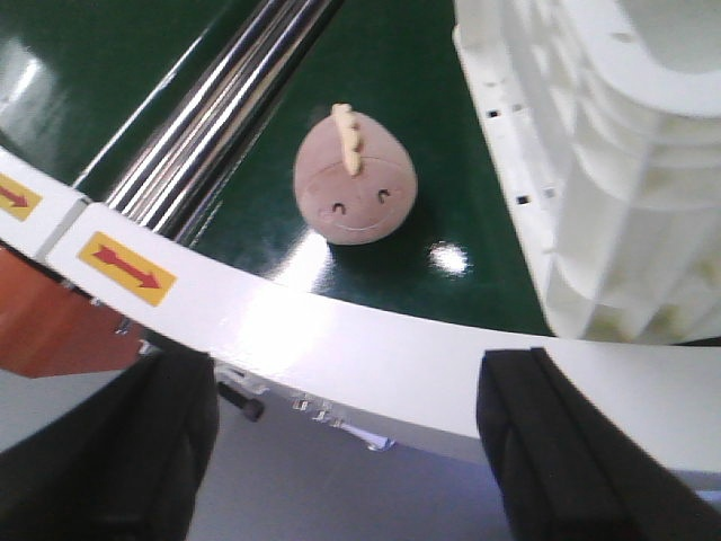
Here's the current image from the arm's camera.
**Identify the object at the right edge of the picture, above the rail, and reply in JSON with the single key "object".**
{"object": "white container"}

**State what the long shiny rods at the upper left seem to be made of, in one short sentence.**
The rods seem to be made of metal.

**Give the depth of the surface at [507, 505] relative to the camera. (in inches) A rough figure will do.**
4

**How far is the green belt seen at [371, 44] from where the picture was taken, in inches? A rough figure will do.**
19

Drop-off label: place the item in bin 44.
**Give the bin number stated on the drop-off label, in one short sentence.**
The item should go in bin 44.

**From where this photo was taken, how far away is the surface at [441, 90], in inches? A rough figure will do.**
18

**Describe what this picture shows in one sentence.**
A round pink toy with a smiling face sits on a dark green surface behind a white rail with arrow stickers, with a white container to the right and two black gripper fingers in the foreground.

